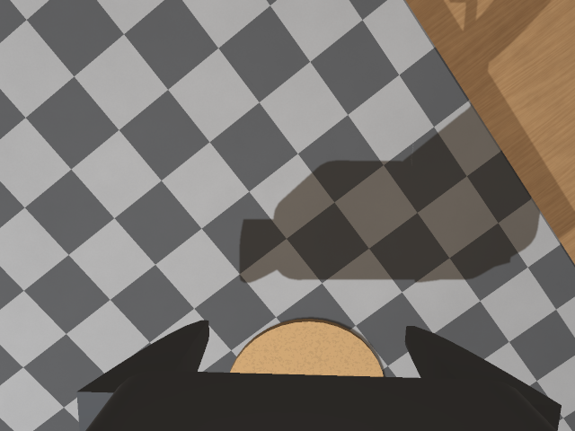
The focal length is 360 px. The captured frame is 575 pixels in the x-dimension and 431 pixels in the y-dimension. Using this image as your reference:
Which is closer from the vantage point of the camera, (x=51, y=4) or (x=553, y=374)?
(x=51, y=4)

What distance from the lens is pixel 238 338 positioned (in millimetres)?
221

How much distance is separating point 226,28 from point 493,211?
0.182m

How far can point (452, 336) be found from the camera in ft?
0.742

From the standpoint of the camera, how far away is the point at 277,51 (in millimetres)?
194

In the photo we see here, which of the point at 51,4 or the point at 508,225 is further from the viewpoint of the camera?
the point at 508,225

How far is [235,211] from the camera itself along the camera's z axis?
0.208 m

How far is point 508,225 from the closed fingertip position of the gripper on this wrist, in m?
0.137

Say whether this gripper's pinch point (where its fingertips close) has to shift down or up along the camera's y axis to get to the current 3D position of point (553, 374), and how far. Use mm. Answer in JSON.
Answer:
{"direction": "down", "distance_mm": 47}

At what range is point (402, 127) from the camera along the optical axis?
0.666ft

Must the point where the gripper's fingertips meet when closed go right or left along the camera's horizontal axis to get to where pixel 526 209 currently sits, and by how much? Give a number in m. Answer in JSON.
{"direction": "right", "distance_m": 0.131}

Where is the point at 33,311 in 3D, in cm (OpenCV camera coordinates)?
(-14.9, 5.6, 21.3)

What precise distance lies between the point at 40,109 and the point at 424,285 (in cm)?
23.8

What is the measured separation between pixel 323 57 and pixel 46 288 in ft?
0.673

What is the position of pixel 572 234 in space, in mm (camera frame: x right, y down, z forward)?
(902, 61, 1149)

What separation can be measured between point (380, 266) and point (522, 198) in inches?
3.60

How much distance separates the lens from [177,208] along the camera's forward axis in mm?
206

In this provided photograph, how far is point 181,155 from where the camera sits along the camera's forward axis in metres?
0.201

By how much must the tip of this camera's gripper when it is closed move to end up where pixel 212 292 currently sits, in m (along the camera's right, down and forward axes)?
(-0.054, -0.010, 0.042)

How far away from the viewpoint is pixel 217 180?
204 millimetres

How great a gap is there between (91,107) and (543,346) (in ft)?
0.997

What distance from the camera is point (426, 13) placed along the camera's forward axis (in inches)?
40.17

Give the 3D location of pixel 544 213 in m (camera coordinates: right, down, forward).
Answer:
(0.800, -0.007, 1.133)

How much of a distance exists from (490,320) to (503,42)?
1106 mm
